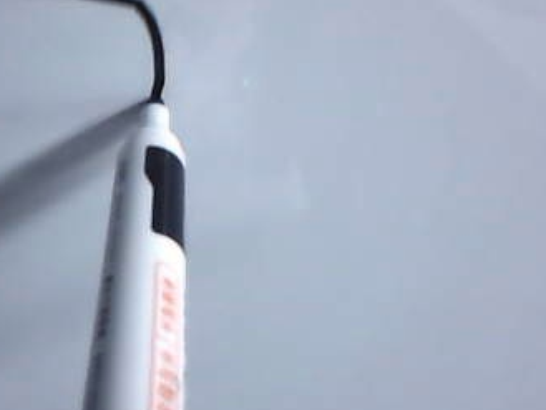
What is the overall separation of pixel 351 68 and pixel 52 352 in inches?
4.95

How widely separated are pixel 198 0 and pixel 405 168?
72mm

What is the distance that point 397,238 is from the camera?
220mm

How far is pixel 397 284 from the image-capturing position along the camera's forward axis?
0.756 feet

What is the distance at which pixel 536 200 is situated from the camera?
216 mm

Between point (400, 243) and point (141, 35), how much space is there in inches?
3.77

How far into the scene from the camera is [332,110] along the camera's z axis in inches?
7.62

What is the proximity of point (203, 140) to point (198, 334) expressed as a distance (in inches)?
2.67

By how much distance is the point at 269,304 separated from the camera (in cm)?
23.1

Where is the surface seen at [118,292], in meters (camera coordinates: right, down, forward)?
(-0.025, 0.014, 0.122)

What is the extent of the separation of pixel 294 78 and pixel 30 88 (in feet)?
0.215

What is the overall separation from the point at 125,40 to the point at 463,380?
0.160 m

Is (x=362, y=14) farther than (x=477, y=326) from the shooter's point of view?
No

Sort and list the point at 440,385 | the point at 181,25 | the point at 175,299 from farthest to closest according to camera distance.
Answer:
1. the point at 440,385
2. the point at 181,25
3. the point at 175,299

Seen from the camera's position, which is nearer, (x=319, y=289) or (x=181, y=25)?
(x=181, y=25)

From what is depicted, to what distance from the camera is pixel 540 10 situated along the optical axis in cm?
18.4

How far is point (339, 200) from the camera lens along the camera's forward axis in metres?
0.210

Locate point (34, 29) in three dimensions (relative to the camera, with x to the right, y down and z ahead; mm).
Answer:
(-56, -42, 173)

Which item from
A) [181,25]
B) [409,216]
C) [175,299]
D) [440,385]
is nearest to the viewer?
[175,299]

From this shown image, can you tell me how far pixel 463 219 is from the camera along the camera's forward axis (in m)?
0.218

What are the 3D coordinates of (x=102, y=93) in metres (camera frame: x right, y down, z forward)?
(-0.043, -0.028, 0.184)

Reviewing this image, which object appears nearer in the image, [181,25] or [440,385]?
[181,25]

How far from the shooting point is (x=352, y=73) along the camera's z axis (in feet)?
0.618
